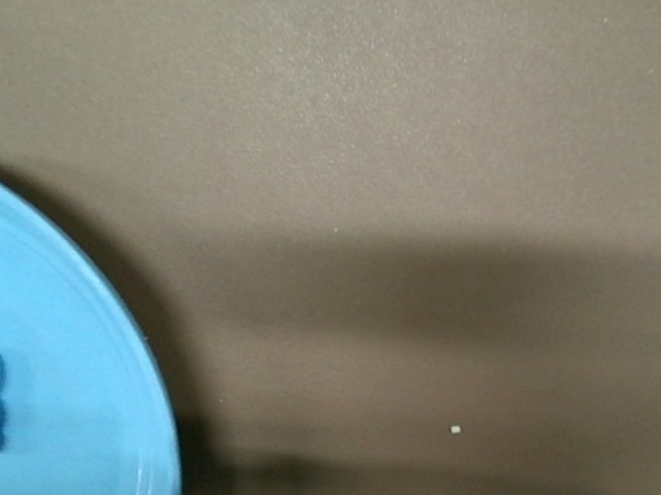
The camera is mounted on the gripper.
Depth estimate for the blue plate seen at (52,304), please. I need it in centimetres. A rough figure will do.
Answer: 20 centimetres
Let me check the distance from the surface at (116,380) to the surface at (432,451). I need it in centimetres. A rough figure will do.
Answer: 10 centimetres
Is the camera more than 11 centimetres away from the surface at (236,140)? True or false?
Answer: true
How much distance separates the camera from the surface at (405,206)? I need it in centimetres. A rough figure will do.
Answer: 19 centimetres
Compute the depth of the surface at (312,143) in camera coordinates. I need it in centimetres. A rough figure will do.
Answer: 19 centimetres
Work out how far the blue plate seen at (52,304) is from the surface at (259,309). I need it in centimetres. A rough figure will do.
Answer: 6 centimetres
